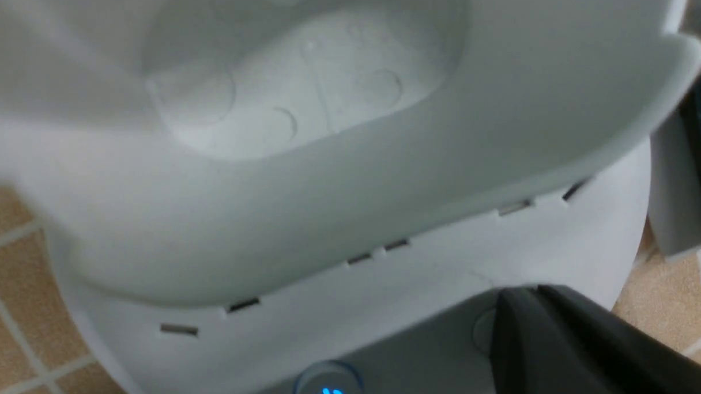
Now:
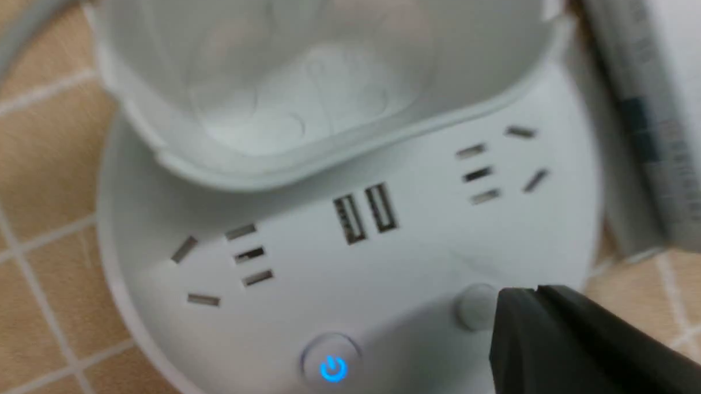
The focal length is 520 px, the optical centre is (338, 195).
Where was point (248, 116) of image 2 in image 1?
[225, 112]
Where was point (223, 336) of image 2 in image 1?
[204, 370]
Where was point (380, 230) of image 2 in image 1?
[388, 247]
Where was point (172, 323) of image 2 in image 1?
[143, 356]
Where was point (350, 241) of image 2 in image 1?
[352, 261]
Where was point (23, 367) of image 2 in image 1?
out of view
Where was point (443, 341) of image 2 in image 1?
[458, 367]
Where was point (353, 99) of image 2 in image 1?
[357, 87]
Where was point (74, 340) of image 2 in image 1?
[42, 350]
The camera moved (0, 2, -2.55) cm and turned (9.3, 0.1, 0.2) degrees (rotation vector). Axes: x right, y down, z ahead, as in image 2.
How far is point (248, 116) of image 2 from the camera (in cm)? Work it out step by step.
In image 1: (225, 112)
Lens distortion: small
Corrected for the turn = (225, 112) rotated by (-9.3, -0.1, -0.2) degrees = (225, 197)
Parallax in y = 197 - 116 = 81 px
Pixels from centre = 197 - 195 = 2 px
Depth = (focal length × move down - pixels from centre × move ahead) / parallax = (520 × 2 - 2 × (-2.55)) / 81 = (1040 - (-5.1)) / 81 = 1045.1 / 81 = 12.9 cm
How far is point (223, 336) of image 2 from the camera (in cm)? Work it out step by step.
In image 1: (204, 370)
Lens distortion: small
Corrected for the turn = (204, 370) rotated by (-9.3, -0.1, -0.2) degrees = (194, 471)
Parallax in y = 471 - 336 = 135 px
Pixels from centre = 471 - 195 = 276 px
Depth = (focal length × move down - pixels from centre × move ahead) / parallax = (520 × 2 - 276 × (-2.55)) / 135 = (1040 - (-703.8)) / 135 = 1743.8 / 135 = 12.9 cm
